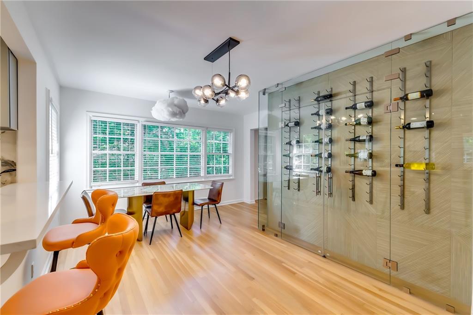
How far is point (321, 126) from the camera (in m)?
2.949
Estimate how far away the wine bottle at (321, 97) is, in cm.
293.6
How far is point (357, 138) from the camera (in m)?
2.525
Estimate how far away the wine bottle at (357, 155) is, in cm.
255.1
